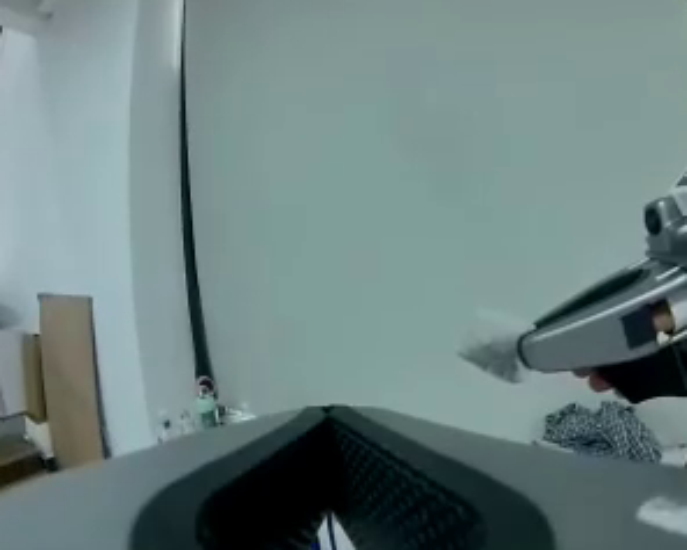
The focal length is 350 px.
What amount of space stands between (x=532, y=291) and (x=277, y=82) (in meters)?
1.01

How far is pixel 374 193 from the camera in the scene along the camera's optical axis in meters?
0.98

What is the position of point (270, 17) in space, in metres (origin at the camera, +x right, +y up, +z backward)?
(-0.250, 0.919, -1.041)

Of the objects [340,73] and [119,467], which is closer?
[119,467]

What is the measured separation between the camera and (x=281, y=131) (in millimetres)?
1076

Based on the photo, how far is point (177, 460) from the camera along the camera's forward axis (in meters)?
0.07

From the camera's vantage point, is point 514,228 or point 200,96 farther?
point 200,96

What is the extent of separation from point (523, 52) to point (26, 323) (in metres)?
2.56

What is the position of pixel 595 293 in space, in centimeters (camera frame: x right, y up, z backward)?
(16.7, -1.5, -20.9)

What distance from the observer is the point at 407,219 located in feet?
3.12

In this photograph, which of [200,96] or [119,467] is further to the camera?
[200,96]

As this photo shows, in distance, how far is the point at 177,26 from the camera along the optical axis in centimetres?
119.8

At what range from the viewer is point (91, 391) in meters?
1.24

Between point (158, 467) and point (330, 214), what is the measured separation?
997 millimetres

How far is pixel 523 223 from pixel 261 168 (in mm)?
821

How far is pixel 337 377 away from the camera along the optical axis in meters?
1.09

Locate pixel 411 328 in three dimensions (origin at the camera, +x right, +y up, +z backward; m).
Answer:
(0.192, -0.150, -0.979)

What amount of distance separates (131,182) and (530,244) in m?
1.25

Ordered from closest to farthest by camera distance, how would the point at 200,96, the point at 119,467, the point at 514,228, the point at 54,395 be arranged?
the point at 119,467
the point at 514,228
the point at 200,96
the point at 54,395

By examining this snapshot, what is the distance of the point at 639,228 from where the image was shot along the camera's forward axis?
2.359ft

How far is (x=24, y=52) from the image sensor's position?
153.7 centimetres

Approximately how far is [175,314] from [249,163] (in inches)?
24.63

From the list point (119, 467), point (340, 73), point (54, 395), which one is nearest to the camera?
point (119, 467)
